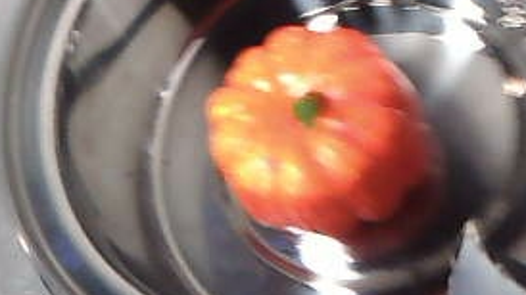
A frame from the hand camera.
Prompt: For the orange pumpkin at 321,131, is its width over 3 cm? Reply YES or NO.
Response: YES.

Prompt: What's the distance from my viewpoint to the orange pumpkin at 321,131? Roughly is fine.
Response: 30 cm.

